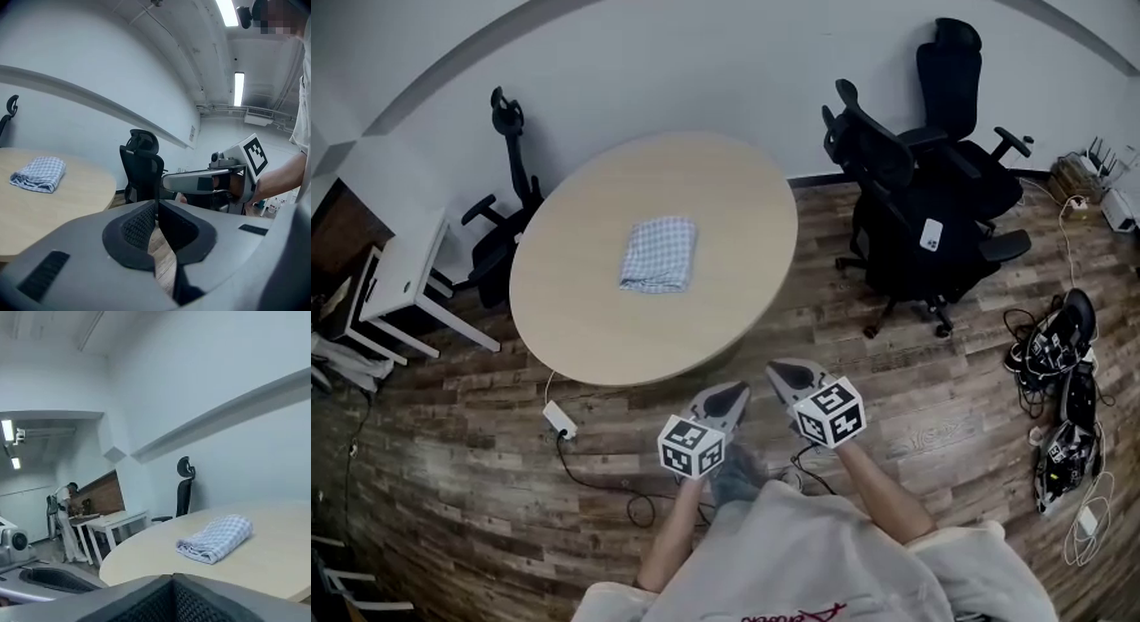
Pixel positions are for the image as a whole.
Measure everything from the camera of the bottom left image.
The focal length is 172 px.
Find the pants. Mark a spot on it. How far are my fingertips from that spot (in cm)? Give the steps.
Where the fingertips would meet: at (162, 571), depth ≈ 10.7 cm
Pants: at (214, 537), depth ≈ 53.6 cm
Ahead = object depth − fingertip depth = 53.6 − 10.7 = 42.9 cm
Right of the fingertips ≈ 14.0 cm
Down from the fingertips ≈ 9.8 cm
Straight-line distance = √(ahead² + right² + down²) = √(42.9² + 14.0² + 9.8²) = 46.2 cm
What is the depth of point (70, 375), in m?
1.798
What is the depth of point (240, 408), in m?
1.260
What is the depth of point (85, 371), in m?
1.939
